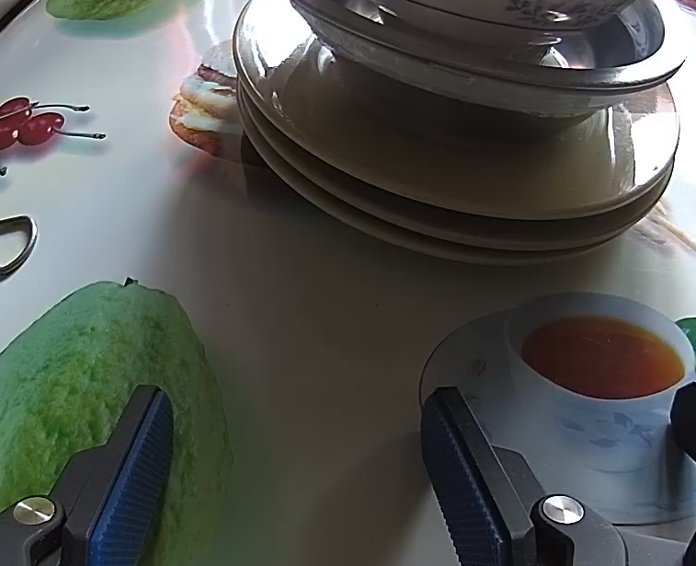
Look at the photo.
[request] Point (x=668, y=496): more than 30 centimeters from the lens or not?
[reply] Nope.
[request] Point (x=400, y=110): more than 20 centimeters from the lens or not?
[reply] Nope.
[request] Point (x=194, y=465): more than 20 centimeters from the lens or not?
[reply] Nope.
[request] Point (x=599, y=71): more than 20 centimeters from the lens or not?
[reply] Nope.
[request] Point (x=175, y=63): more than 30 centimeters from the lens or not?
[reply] Nope.
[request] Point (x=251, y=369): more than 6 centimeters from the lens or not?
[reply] Yep.
